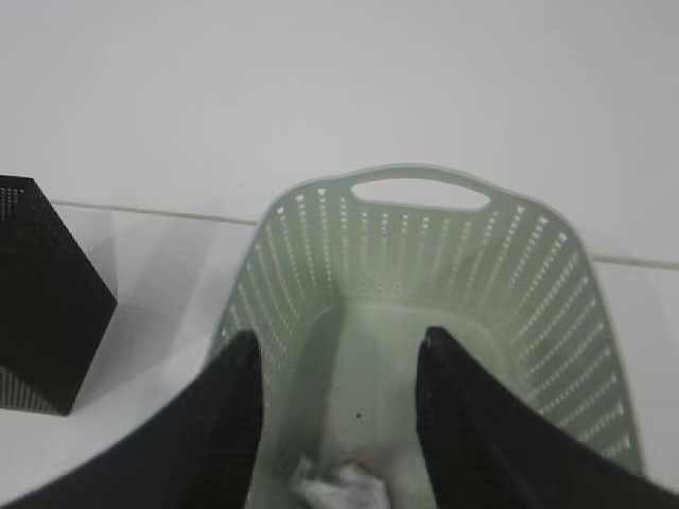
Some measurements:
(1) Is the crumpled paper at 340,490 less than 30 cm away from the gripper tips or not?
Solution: Yes.
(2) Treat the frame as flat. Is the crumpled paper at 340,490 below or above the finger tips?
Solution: Below.
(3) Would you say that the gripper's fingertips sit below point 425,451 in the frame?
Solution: No.
